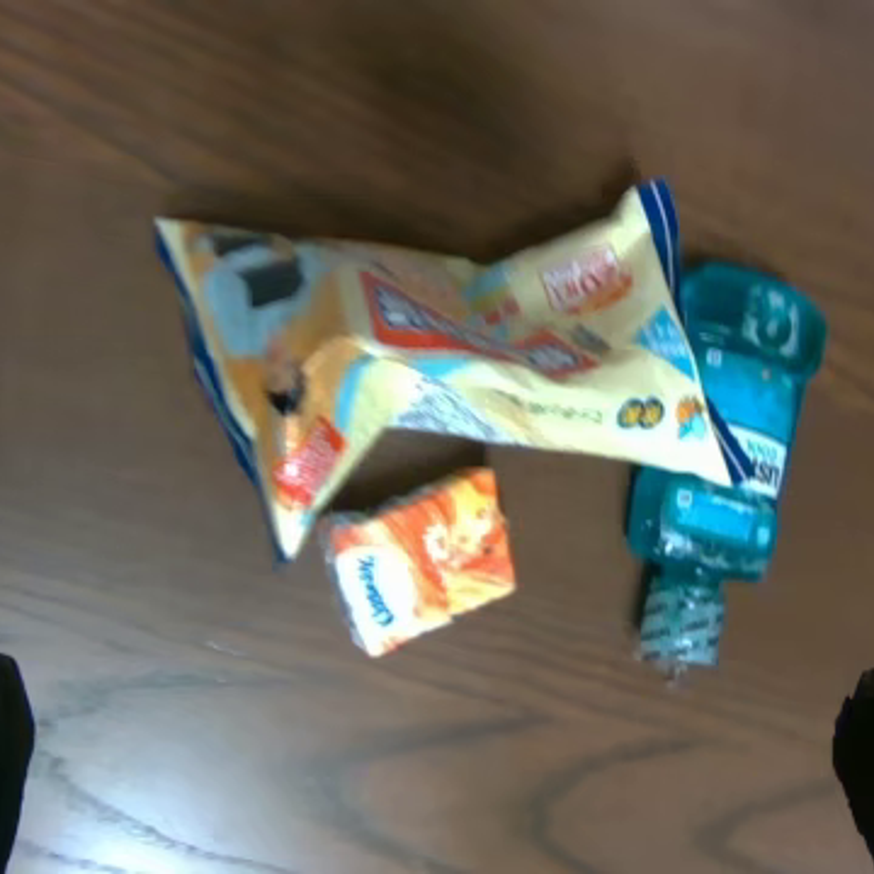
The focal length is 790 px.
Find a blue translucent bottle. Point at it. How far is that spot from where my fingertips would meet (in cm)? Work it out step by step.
Where the fingertips would meet: pixel (445, 717), depth ≈ 9.5 cm
Blue translucent bottle: pixel (702, 525), depth ≈ 33.4 cm
Ahead = object depth - fingertip depth = 33.4 - 9.5 = 23.9 cm
Right of the fingertips ≈ 10.7 cm
Down from the fingertips ≈ 0.3 cm
Total distance = √(ahead² + right² + down²) = √(23.9² + 10.7² + 0.3²) = 26.2 cm
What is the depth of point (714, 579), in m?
0.345
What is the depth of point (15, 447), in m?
0.290
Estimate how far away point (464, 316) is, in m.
0.291
